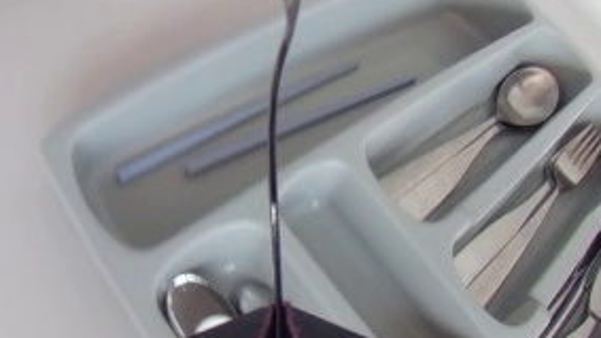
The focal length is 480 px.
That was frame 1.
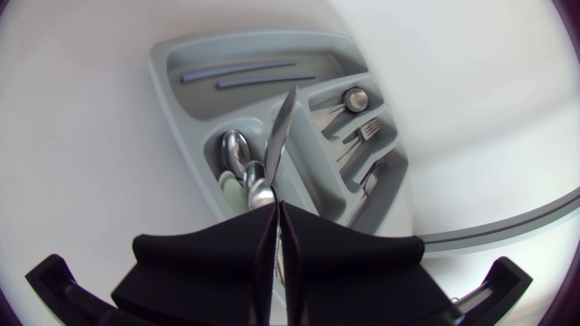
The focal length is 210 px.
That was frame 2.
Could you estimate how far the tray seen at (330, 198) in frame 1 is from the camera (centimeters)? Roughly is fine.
24 cm
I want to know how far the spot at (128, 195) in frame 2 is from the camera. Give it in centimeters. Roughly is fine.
12 cm
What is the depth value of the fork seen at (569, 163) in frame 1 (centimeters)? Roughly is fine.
32 cm
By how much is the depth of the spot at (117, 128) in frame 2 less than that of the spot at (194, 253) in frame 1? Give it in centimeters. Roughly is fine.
8 cm
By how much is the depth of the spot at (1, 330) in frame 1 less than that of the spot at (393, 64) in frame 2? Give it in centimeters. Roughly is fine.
32 cm
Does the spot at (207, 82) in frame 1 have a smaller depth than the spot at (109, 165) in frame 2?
No
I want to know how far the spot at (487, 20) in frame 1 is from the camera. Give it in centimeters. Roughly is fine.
37 cm
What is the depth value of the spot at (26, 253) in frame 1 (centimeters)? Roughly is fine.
21 cm
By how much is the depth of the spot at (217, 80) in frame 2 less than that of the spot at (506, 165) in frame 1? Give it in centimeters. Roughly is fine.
9 cm
